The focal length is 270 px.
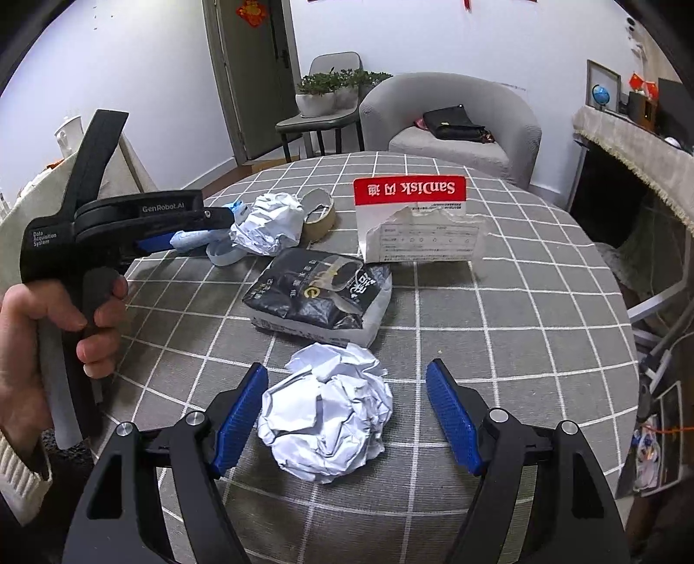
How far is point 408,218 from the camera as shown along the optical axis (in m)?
0.14

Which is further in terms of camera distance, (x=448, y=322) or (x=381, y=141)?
(x=381, y=141)

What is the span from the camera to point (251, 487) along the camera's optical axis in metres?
0.09

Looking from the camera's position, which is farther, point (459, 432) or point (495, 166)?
point (495, 166)

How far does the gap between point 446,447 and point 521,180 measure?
3.420ft

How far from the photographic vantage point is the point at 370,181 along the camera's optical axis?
158 millimetres

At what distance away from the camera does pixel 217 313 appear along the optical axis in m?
0.17

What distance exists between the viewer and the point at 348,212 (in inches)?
9.50

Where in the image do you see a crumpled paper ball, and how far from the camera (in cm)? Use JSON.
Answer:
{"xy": [325, 417], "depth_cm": 8.4}

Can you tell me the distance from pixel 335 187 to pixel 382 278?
0.18 m

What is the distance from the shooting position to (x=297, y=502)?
8.7 centimetres

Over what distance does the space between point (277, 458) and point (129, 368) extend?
14.8cm

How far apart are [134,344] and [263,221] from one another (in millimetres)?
142

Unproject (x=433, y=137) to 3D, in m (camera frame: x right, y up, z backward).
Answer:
(0.374, 0.667, -0.966)

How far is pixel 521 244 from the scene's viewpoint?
0.19 metres

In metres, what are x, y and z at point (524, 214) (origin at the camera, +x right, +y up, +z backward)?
(0.182, 0.080, -0.220)

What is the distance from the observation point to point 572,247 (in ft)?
0.59
